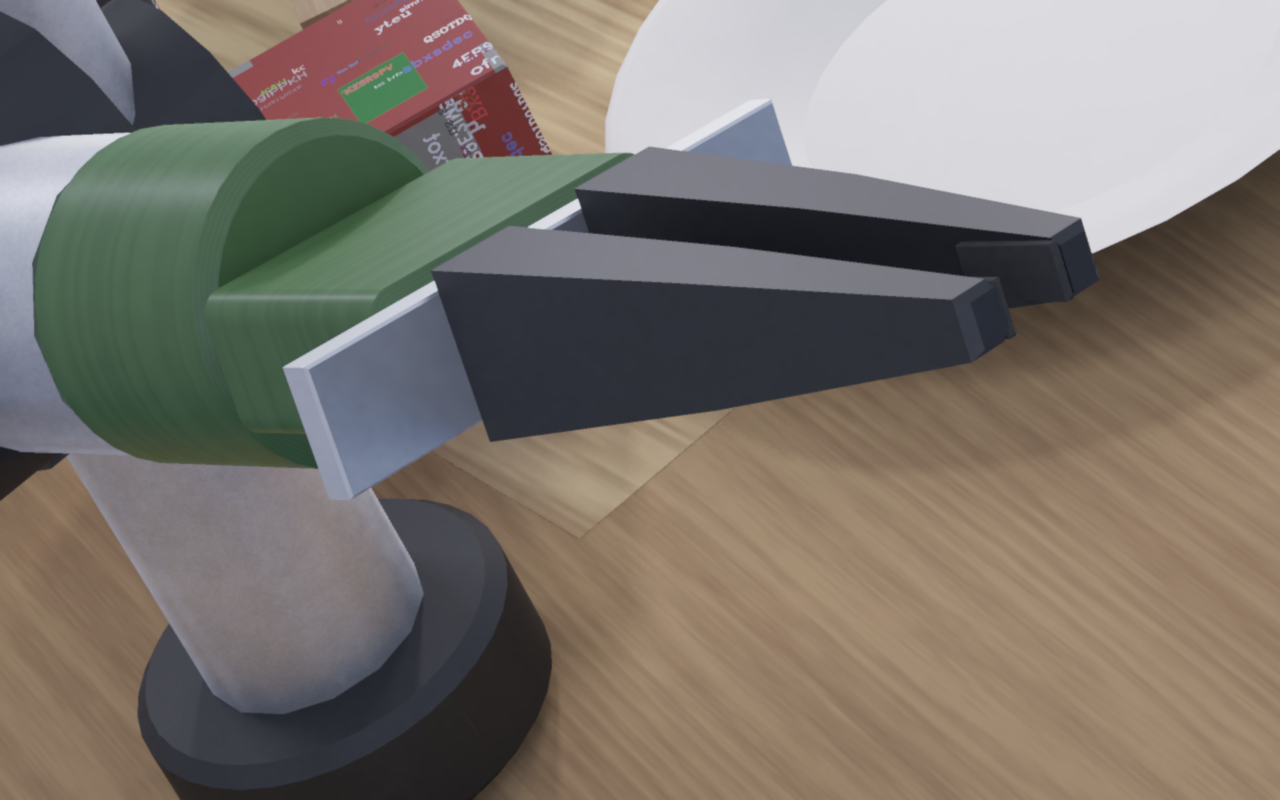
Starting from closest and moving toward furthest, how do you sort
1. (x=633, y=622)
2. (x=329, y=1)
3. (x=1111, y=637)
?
1. (x=1111, y=637)
2. (x=633, y=622)
3. (x=329, y=1)

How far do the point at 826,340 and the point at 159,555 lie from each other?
432mm

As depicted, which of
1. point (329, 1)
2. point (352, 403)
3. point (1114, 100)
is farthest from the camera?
point (329, 1)

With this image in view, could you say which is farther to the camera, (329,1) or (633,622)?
(329,1)

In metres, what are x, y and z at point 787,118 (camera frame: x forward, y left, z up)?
(1.300, -0.039, 0.074)

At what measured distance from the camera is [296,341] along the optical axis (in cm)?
77.8

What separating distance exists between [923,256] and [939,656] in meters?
0.407

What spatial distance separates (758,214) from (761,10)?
0.588 m

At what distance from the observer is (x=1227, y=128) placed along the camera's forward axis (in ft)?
3.997

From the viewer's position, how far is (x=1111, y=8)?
1.283 meters

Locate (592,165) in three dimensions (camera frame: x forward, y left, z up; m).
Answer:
(0.794, 0.008, 0.038)

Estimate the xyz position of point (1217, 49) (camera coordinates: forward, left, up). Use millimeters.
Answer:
(1251, -147, 89)

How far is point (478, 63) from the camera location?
1.238 m

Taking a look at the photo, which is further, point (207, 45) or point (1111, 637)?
point (207, 45)

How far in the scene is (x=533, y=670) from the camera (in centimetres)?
115.7

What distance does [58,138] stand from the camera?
87.3cm

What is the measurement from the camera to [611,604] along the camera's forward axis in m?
1.184

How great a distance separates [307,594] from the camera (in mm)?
1124

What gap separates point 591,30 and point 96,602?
0.231m

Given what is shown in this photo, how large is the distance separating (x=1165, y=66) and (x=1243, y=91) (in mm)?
28

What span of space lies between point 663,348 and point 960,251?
4.7 centimetres

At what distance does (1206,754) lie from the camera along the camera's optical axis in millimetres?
1064
